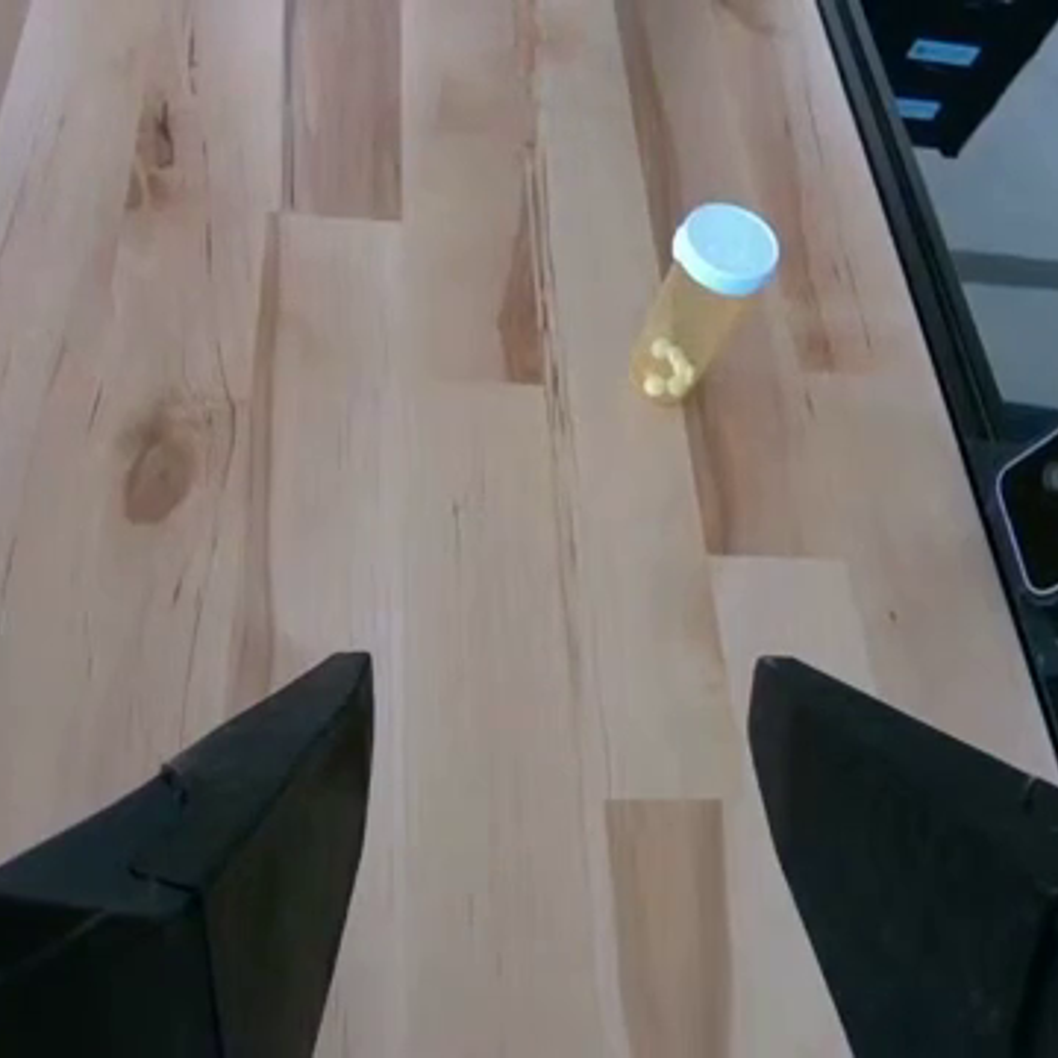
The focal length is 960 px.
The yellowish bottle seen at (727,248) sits 250mm from the camera.
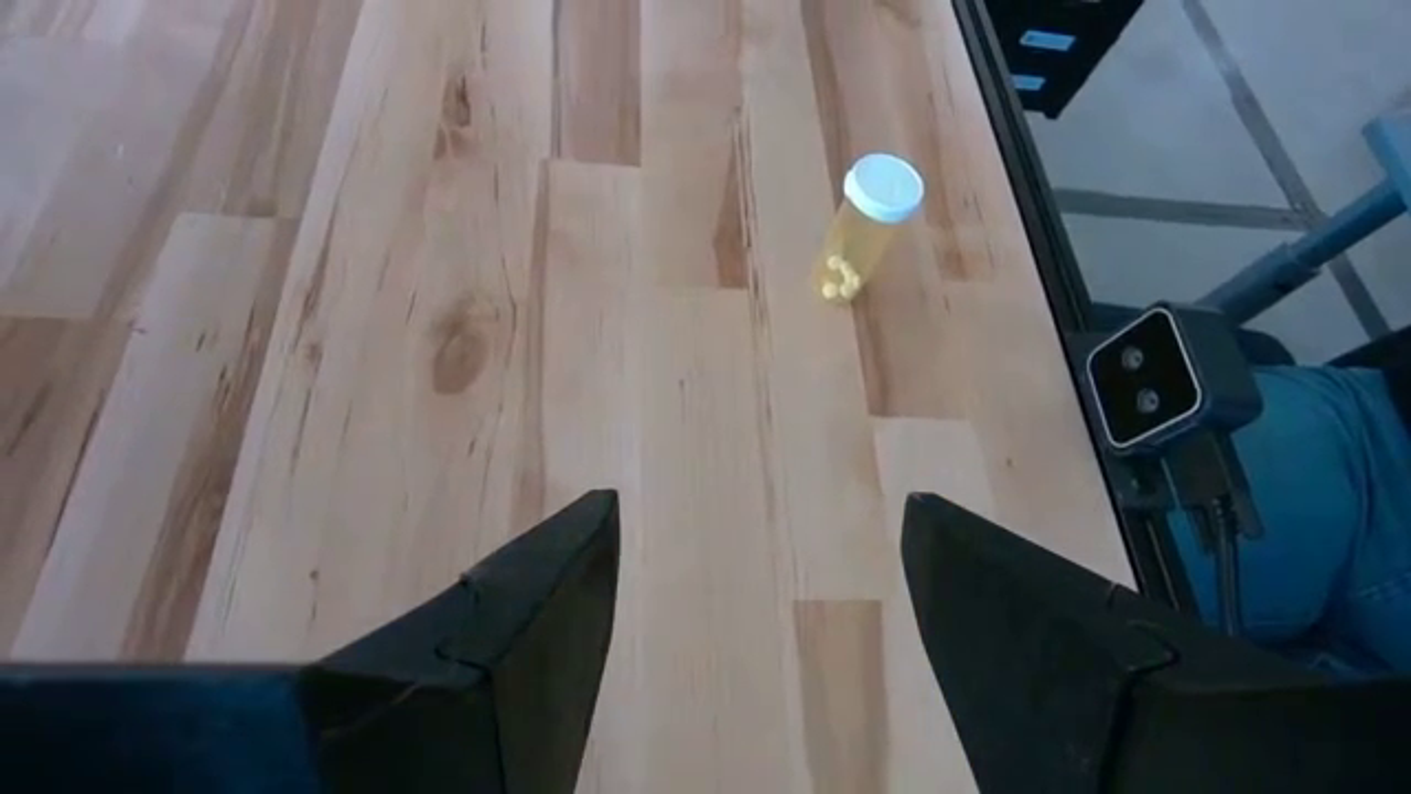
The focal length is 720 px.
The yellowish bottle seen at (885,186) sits 251mm from the camera.
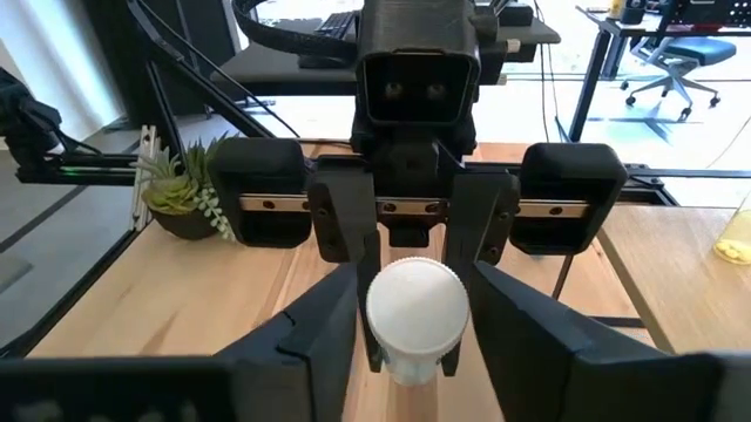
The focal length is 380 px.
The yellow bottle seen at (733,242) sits 257mm from the camera.
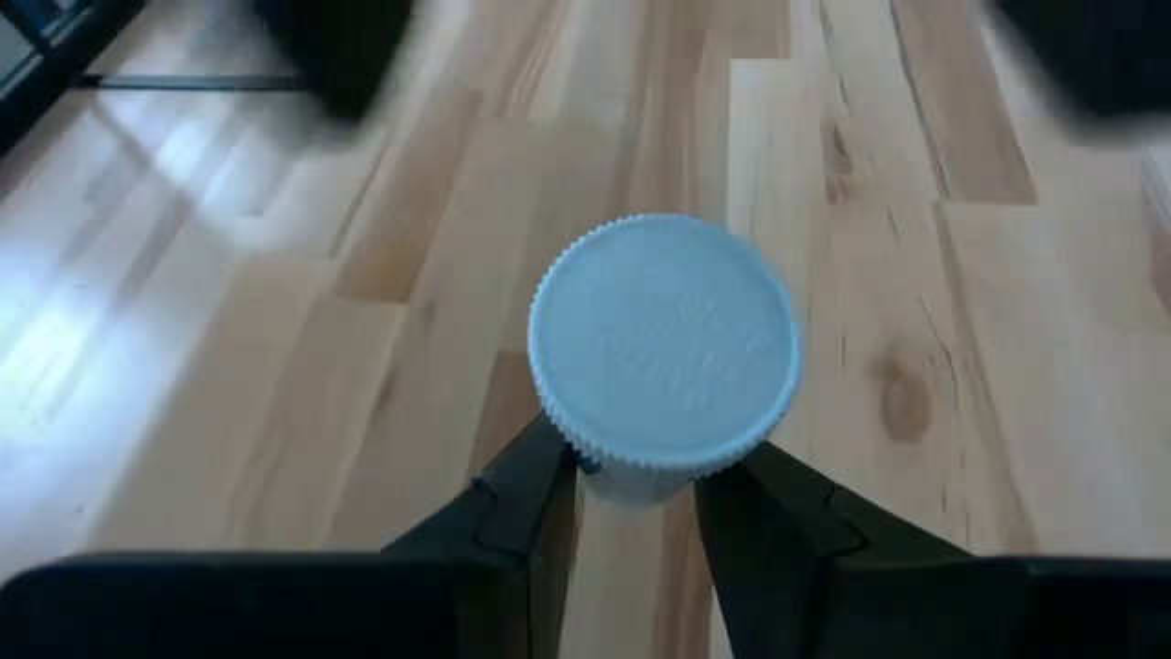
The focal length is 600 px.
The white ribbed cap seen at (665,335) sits 67mm from the camera.
